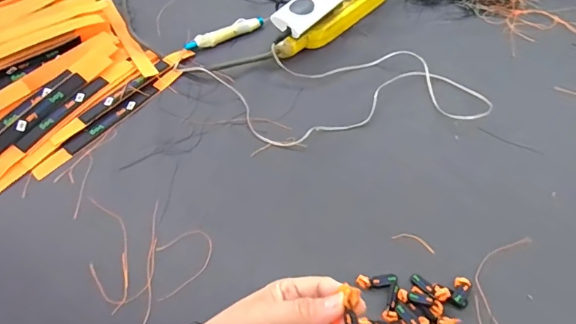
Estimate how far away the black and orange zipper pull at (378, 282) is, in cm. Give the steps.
Edge pixels: (355, 282), (397, 281)
Real size across the view ≈ 4.1 cm
Size in pixels = sqrt((397 - 355)^2 + (282 - 281)^2) = 42 px
Focal length ≈ 440 px
Distance = focal length * real size / size in pixels = 440 * 4.1 / 42 = 43.0 cm
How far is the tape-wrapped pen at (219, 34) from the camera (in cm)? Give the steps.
Edge pixels: (184, 48), (263, 18)
Real size across the view ≈ 12.5 cm
Size in pixels = sqrt((263 - 184)^2 + (48 - 18)^2) = 85 px
Distance = focal length * real size / size in pixels = 440 * 12.5 / 85 = 64.7 cm
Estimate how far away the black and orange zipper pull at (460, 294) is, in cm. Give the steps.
Edge pixels: (464, 276), (457, 308)
Real size across the view ≈ 3.1 cm
Size in pixels = sqrt((464 - 457)^2 + (308 - 276)^2) = 33 px
Distance = focal length * real size / size in pixels = 440 * 3.1 / 33 = 41.3 cm
